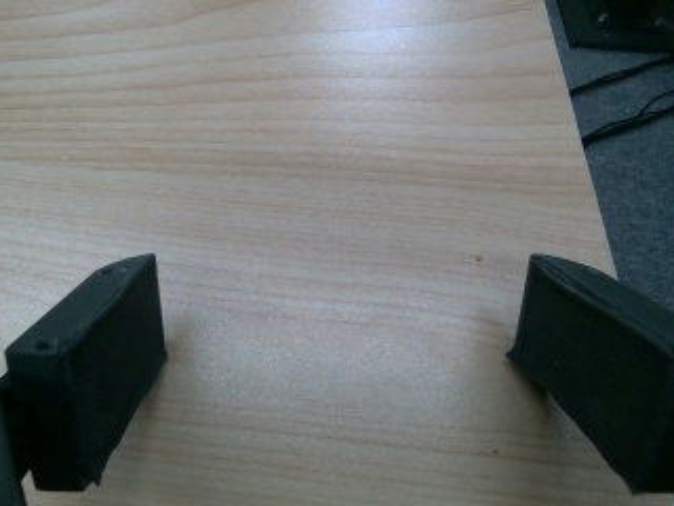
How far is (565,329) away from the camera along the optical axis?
0.257 feet

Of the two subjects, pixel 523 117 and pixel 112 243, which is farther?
pixel 523 117

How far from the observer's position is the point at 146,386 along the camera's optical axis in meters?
0.080

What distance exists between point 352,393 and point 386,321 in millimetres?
18

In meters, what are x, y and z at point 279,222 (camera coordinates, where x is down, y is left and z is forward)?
(-0.008, 0.015, 0.119)

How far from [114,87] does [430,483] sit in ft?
0.457

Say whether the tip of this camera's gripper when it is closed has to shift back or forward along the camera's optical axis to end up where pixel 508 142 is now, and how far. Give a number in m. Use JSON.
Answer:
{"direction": "forward", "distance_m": 0.024}

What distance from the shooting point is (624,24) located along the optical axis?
125.7cm

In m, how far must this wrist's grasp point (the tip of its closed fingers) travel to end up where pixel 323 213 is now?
0.019

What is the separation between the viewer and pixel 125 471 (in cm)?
8.9

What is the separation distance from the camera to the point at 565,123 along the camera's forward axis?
0.141 metres

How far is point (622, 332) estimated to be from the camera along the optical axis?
0.222ft

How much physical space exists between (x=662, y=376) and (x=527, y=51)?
0.127 metres

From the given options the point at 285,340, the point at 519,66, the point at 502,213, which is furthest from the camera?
the point at 519,66

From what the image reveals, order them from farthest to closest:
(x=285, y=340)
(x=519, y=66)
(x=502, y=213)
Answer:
(x=519, y=66) > (x=502, y=213) > (x=285, y=340)

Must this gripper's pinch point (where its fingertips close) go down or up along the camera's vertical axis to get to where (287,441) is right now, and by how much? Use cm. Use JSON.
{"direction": "down", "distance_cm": 3.2}

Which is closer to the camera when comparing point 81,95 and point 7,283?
point 7,283

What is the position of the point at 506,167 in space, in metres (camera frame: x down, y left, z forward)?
(-0.024, -0.047, 0.132)

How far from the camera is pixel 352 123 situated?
0.447 ft

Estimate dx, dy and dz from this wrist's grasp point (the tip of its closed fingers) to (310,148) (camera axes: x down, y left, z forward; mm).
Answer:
(-36, 8, 18)

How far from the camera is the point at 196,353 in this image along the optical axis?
101 millimetres

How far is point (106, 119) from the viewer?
132 mm

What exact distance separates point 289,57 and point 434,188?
66 mm

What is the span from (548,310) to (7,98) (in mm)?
159

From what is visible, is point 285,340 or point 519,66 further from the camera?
point 519,66

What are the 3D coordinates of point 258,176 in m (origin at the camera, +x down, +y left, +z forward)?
(-0.021, 0.022, 0.125)

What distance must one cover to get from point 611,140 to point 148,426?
121.8 centimetres
